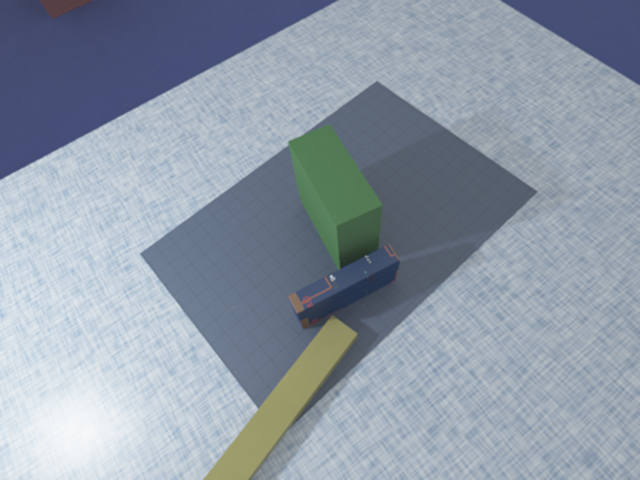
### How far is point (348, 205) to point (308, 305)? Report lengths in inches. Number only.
4.4

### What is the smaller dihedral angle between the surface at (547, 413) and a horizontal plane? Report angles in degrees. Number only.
0

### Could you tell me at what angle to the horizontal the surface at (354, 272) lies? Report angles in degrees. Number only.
0

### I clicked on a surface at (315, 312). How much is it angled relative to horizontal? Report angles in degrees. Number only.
90

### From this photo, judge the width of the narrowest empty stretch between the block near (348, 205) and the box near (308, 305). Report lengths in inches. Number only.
0.6

